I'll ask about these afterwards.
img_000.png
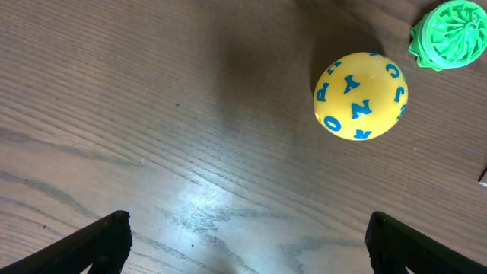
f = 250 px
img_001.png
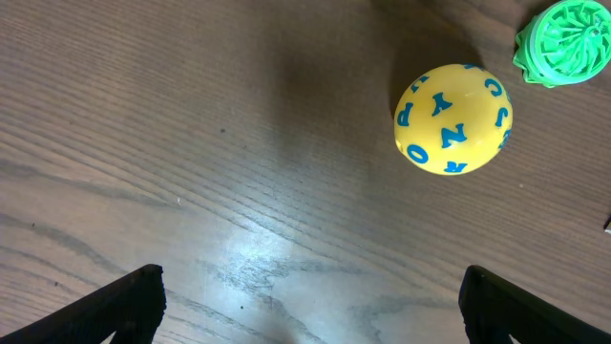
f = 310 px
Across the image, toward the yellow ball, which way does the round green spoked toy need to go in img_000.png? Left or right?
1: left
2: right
1
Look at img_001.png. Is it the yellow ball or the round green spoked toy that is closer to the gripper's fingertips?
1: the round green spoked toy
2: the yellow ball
2
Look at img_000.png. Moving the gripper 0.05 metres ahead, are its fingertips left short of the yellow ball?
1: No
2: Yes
2
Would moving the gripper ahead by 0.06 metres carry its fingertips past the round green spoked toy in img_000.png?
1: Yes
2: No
2
